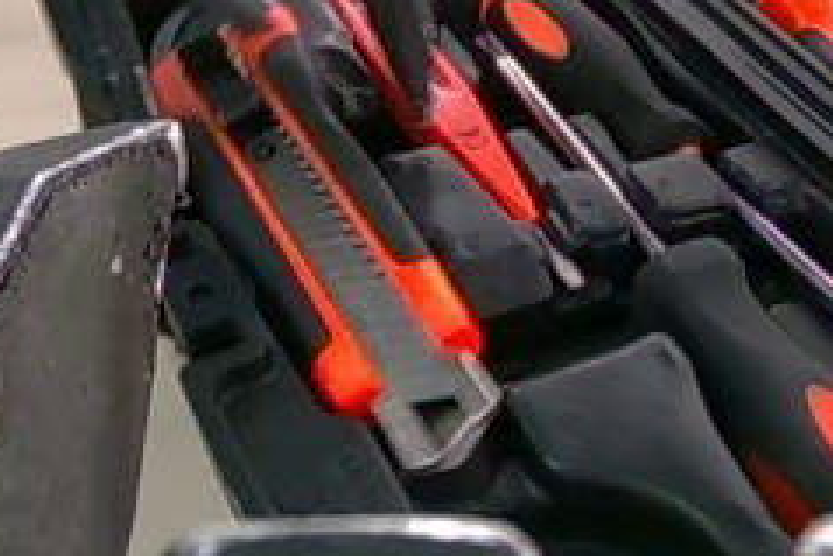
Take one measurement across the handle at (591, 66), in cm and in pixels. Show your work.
Real size ≈ 2.1 cm
Opposite edges: (559, 99), (621, 37)
Size in the image = √((621 − 559)² + (99 − 37)²) = 88 px
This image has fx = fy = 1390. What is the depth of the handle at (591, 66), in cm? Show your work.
Distance from the camera = focal length × real size / size in the image = 1390 × 2.1 / 88 = 33.2 cm
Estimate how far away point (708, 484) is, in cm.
22.4
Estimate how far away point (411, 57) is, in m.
0.31
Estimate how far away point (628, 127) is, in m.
0.31
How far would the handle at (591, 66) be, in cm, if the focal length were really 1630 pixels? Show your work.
Distance from the camera = focal length × real size / size in the image = 1630 × 2.1 / 88 = 38.9 cm
